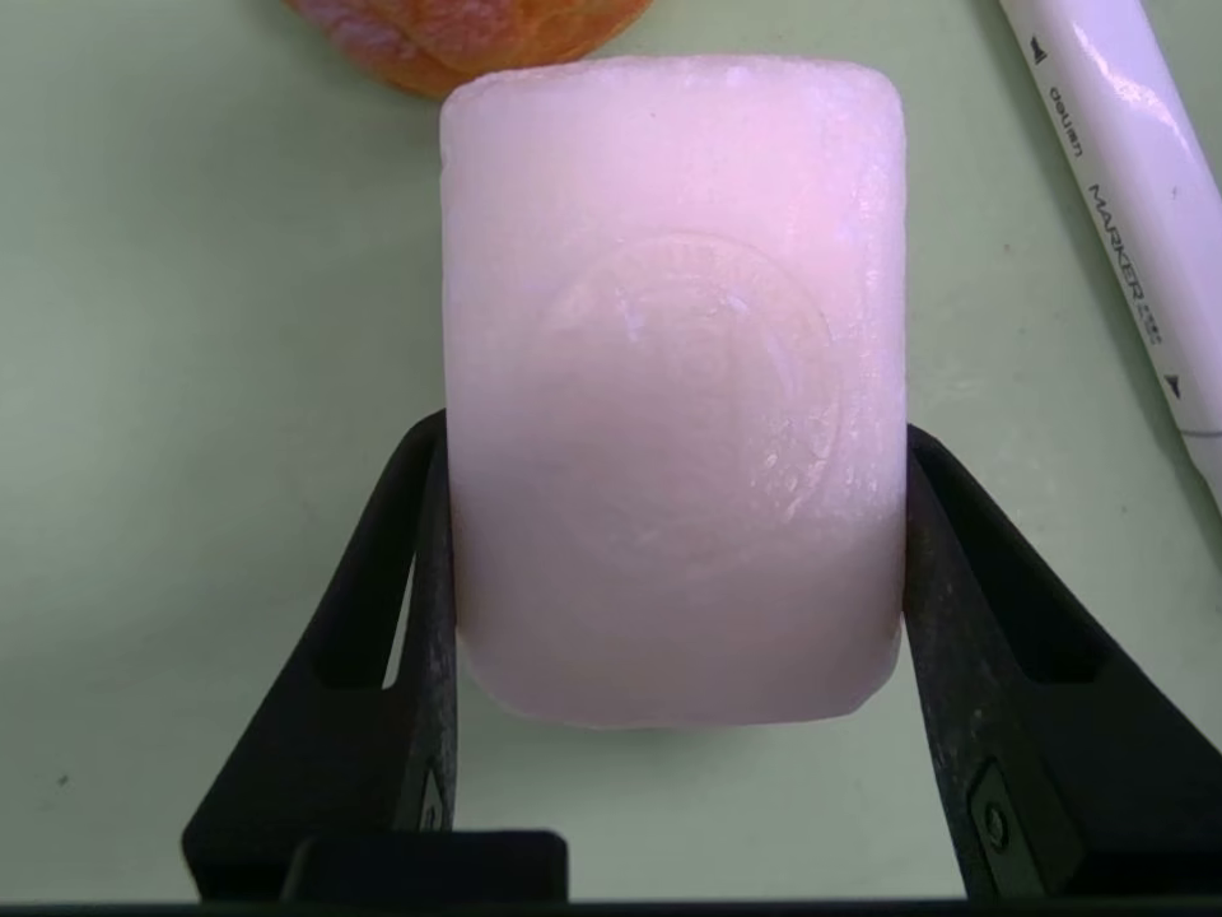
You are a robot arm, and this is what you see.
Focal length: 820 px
How long would the white soap bar at (x=675, y=186) be if I held it up to a ruler? Use a full sentence.

The longest visible dimension of the white soap bar at (x=675, y=186) is 0.086 metres.

How wide is the white soap bar at (x=675, y=186) where the fingers would close on it? Tell me briefly.

The white soap bar at (x=675, y=186) is roughly 0.061 metres across.

Of the white soap bar at (x=675, y=186) and the white marker pen at (x=1088, y=42), which has the smaller depth? Use a full sentence.

Of the white soap bar at (x=675, y=186) and the white marker pen at (x=1088, y=42), the shallower in depth is the white soap bar.

